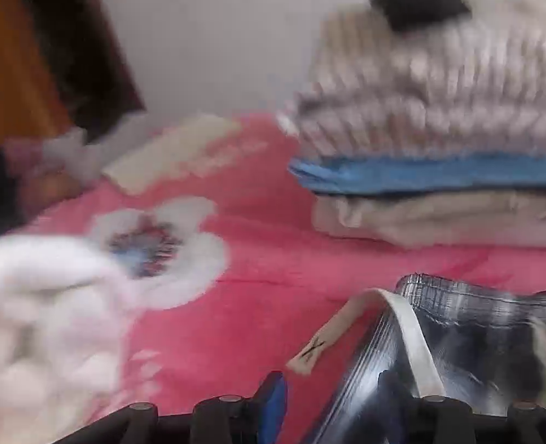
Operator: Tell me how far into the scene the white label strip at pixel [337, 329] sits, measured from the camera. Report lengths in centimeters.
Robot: It's 25.2 cm away.
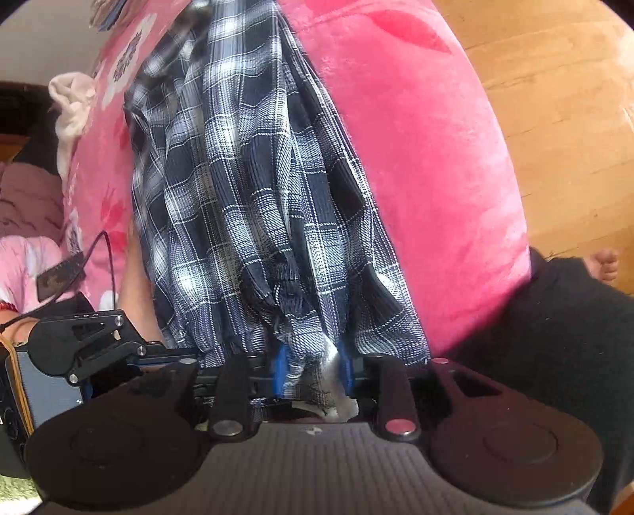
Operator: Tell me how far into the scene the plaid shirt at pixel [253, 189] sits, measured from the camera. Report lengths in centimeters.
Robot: It's 16.5 cm away.
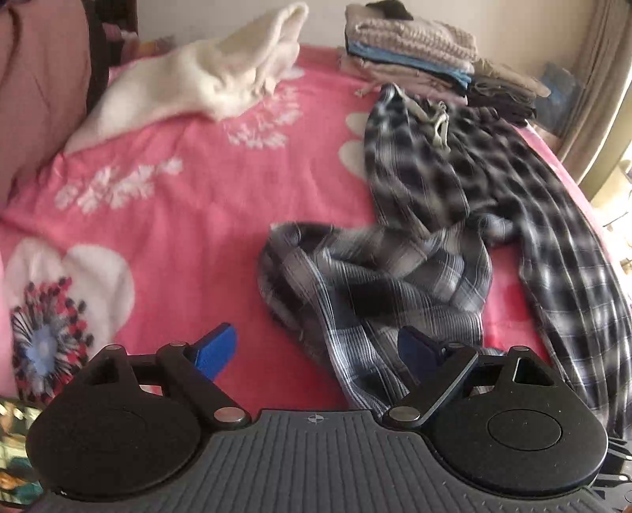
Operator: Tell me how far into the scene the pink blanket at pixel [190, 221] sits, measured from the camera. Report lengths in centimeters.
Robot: It's 24.6 cm away.
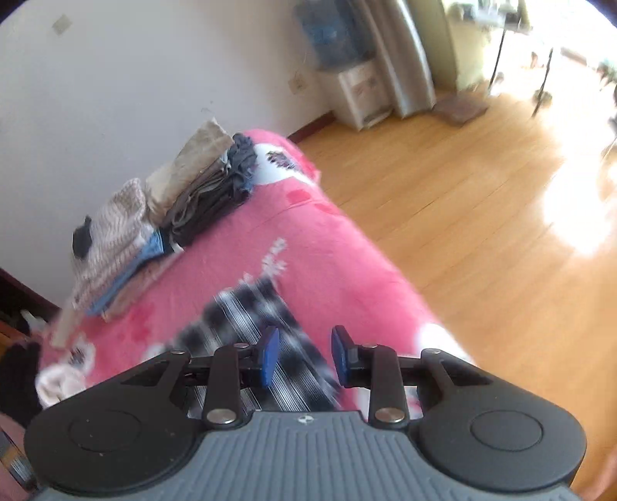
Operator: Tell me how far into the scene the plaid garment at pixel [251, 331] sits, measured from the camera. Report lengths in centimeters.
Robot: It's 38.3 cm away.
